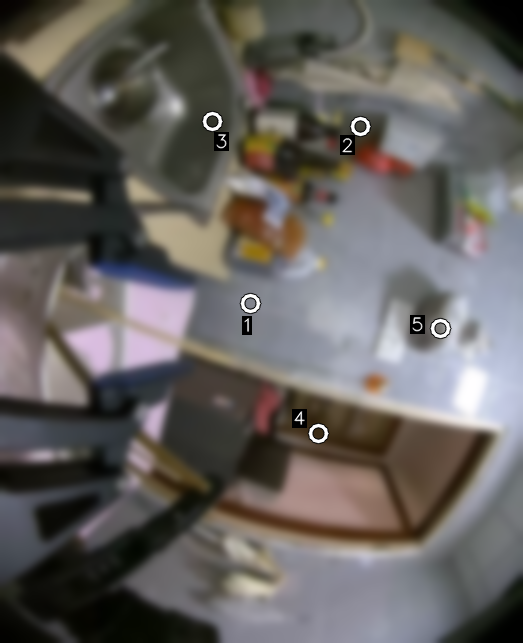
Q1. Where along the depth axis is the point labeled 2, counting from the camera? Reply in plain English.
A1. I'd estimate 0.473 m.

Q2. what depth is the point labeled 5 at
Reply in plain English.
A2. About 0.507 m from the camera.

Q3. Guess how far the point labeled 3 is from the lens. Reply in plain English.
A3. I'd say 0.410 m.

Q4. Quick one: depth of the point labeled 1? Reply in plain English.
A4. That's 0.701 m.

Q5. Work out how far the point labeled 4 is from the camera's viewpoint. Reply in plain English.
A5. Somewhere near 1.900 m.

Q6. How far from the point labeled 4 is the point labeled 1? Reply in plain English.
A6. roughly 1.657 m

